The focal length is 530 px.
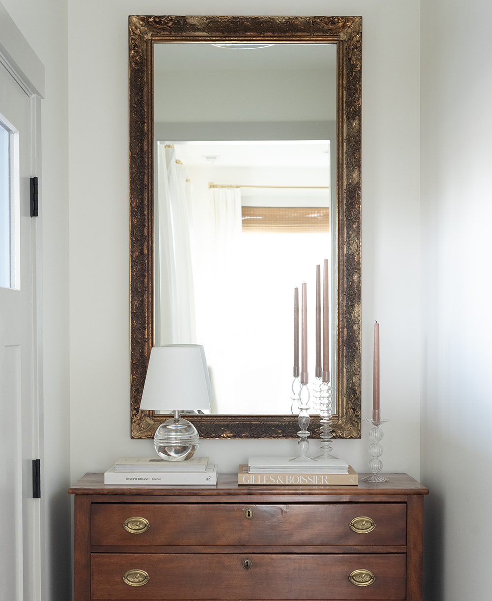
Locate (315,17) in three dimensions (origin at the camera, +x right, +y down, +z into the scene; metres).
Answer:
(0.26, -1.06, 1.99)

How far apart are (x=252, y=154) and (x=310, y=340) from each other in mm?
737

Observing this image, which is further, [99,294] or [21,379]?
[99,294]

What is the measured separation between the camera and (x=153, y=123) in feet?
6.58

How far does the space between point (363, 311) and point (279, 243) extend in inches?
16.2

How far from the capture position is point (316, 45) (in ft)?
6.61

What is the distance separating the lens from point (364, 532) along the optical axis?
1.69 m

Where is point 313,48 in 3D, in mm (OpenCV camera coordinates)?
(254, -953, 2016)

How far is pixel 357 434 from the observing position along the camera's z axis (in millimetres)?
1979

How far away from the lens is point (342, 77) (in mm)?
2008

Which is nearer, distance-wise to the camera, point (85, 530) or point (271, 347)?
point (85, 530)

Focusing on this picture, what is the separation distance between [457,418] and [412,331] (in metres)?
0.44

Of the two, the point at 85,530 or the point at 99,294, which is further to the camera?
the point at 99,294

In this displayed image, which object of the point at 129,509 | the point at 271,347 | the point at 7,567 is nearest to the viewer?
the point at 7,567

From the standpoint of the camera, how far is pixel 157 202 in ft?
6.60

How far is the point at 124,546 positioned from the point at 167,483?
0.77 ft

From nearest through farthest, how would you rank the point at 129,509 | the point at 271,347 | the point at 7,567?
1. the point at 7,567
2. the point at 129,509
3. the point at 271,347

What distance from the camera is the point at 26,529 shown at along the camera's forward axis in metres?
1.59

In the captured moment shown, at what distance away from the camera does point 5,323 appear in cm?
142

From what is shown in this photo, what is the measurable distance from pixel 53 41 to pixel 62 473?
1.52m

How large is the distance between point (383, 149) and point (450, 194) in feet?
1.31

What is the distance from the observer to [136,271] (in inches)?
78.4

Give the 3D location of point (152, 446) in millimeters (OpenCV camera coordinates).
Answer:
(-350, 548, 1998)
